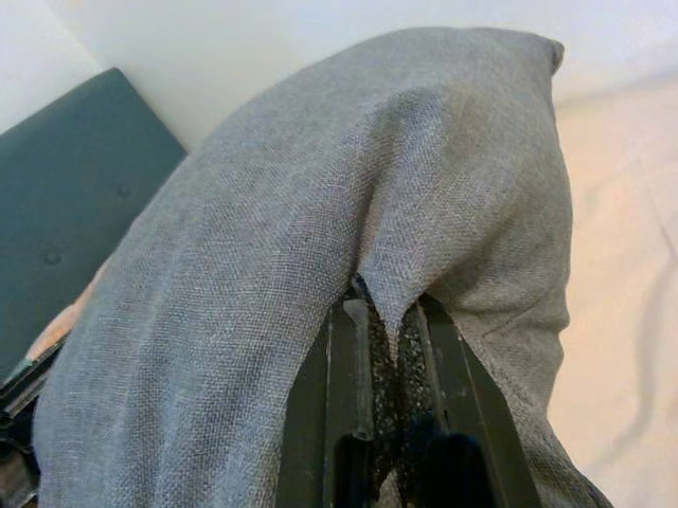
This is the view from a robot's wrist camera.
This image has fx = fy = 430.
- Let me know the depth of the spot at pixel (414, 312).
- 89 millimeters
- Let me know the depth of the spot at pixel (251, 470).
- 86 millimeters
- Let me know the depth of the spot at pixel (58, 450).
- 122 millimeters
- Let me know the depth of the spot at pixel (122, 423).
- 106 millimeters
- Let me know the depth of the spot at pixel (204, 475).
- 89 millimeters
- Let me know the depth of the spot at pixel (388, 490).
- 71 millimeters
